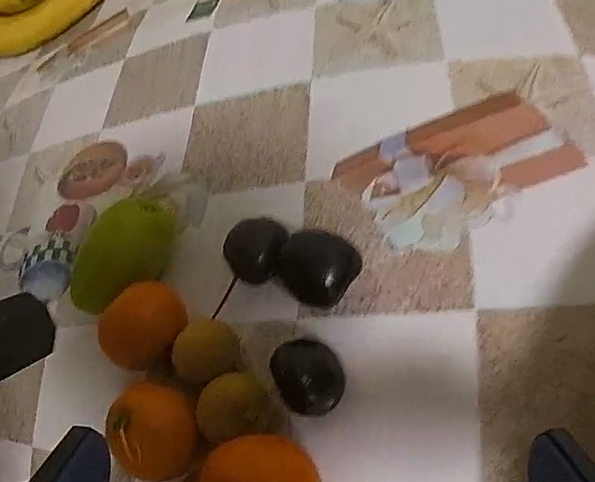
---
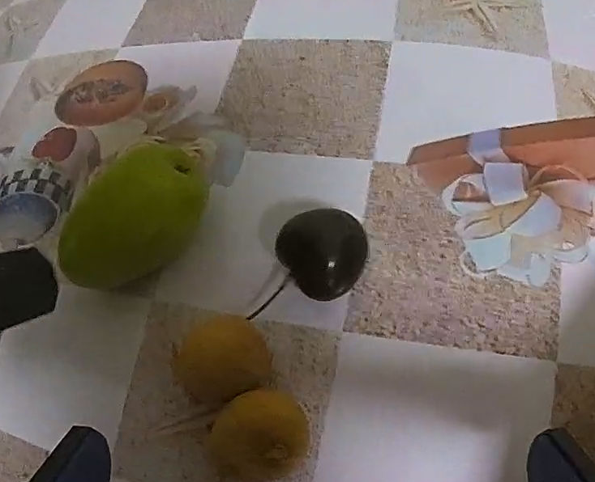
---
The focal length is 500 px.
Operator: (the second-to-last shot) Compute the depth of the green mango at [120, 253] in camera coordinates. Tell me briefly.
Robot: 19.2 cm.
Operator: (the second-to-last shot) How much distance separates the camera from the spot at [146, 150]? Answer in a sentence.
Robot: It's 25.9 cm away.
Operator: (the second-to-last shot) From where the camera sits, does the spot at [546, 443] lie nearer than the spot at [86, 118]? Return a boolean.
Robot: True
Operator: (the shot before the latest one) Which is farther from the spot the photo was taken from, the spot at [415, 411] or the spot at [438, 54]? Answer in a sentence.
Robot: The spot at [438, 54] is further away.
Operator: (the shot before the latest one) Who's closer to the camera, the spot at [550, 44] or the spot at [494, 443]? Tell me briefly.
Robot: The spot at [494, 443].
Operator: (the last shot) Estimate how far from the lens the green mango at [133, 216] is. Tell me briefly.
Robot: Maybe 14.5 cm.
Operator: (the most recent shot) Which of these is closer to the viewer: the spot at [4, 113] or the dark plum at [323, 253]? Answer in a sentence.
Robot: The dark plum at [323, 253] is the nearer one.
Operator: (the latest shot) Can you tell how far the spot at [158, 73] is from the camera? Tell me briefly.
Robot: Roughly 21.1 cm.
